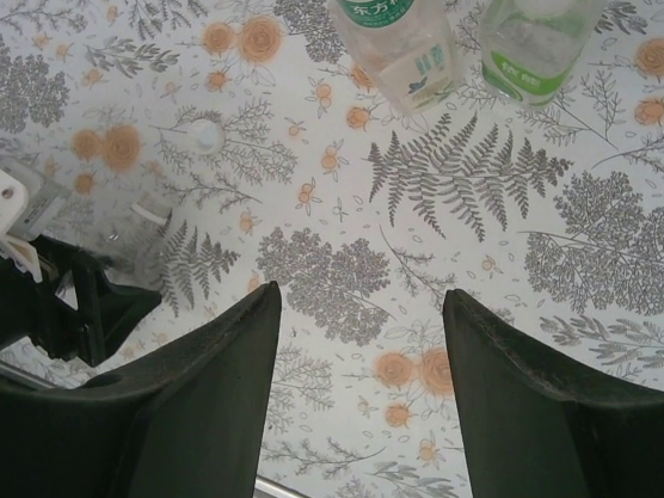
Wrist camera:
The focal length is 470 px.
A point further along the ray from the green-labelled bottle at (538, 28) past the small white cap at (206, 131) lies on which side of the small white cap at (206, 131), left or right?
Left.

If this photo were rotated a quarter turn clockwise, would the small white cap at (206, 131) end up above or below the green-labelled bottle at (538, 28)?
Above.

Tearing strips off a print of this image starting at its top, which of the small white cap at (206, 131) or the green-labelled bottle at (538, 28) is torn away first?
The green-labelled bottle.

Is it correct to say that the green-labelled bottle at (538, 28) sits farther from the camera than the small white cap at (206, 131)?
No.

